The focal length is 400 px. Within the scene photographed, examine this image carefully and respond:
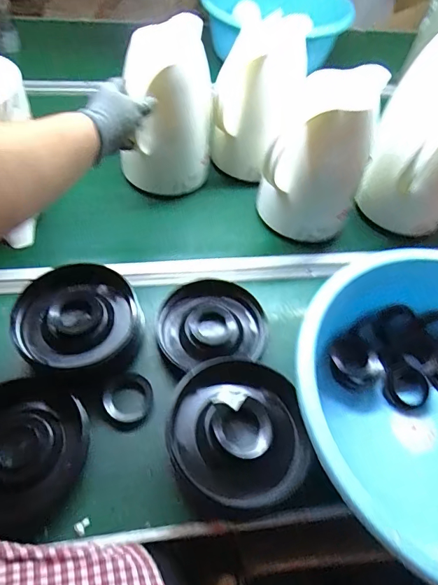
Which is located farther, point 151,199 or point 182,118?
point 151,199

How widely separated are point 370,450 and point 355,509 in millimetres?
174

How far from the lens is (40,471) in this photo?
44.6 cm

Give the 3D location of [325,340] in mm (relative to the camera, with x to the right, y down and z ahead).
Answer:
(141, 63, 531)

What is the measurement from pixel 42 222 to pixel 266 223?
37.2cm

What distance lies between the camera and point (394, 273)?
52.8cm

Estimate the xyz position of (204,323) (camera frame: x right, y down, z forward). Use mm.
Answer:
(-21, 44, 573)

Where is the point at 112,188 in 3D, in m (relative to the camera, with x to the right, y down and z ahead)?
(-0.188, -0.183, 0.695)

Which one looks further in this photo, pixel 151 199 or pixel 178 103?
pixel 151 199

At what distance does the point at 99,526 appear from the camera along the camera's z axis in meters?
0.435

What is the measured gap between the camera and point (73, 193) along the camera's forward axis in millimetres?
659

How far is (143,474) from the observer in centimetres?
47.0

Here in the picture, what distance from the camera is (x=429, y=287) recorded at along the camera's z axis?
544 millimetres

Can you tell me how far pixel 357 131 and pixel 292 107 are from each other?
0.153 meters

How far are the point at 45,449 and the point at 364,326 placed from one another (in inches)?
17.29

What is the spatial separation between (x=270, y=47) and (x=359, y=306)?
410 millimetres

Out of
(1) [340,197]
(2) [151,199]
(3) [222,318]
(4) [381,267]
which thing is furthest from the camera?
(2) [151,199]

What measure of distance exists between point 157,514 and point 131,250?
39.8cm

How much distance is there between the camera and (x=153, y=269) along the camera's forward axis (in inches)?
24.75

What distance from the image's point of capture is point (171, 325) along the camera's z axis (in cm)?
57.9

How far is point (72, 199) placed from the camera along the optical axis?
26.01 inches

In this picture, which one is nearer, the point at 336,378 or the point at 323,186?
the point at 336,378

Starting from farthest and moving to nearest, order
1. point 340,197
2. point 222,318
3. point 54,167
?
1. point 340,197
2. point 222,318
3. point 54,167
